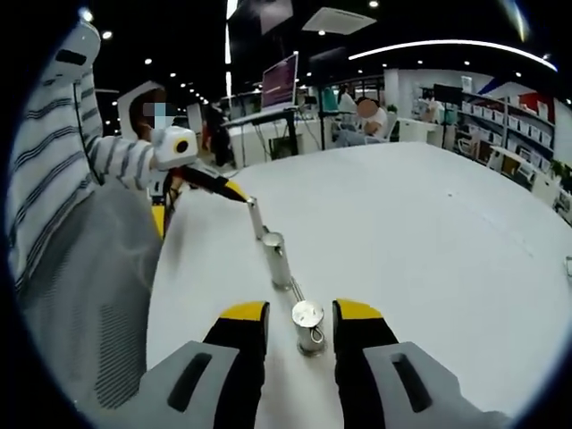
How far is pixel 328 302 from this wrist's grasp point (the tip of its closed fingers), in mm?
63

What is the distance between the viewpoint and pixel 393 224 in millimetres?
268

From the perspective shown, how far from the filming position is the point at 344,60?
1.335 m

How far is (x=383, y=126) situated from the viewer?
187.5cm

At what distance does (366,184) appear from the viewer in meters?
0.398

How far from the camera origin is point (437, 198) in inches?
12.49

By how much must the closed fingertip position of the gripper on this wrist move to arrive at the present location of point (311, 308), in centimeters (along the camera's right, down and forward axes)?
(0.6, -0.7, -1.9)

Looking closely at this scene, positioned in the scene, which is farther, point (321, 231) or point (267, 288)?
point (321, 231)

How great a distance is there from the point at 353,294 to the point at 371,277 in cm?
3.1

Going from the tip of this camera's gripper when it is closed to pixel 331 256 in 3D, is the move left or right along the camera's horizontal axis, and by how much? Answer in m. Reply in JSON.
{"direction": "right", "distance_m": 0.041}

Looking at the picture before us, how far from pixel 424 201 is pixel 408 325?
27.1 cm

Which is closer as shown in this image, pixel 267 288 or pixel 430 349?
pixel 430 349

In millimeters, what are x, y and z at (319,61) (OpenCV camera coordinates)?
(259, -1655, 1474)

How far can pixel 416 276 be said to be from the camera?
0.592ft

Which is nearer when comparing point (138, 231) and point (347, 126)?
point (138, 231)

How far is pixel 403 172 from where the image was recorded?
0.452 metres

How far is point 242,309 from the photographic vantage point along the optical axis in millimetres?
91

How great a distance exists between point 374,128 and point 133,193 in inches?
91.03

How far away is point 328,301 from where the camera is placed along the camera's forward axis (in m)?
0.177

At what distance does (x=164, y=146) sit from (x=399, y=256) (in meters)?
0.373

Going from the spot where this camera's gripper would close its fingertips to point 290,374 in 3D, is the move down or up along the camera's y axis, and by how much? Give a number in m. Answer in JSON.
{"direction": "down", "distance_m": 0.066}

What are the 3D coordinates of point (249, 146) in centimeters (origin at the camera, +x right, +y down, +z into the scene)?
(-50.9, -82.0, 199.6)

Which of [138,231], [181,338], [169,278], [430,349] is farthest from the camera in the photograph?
[138,231]

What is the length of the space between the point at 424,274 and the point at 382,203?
0.174m

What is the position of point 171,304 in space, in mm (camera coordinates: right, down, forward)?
(-153, 106, 181)

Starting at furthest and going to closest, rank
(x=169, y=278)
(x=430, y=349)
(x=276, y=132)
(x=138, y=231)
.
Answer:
1. (x=276, y=132)
2. (x=138, y=231)
3. (x=169, y=278)
4. (x=430, y=349)

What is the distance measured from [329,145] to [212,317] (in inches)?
91.25
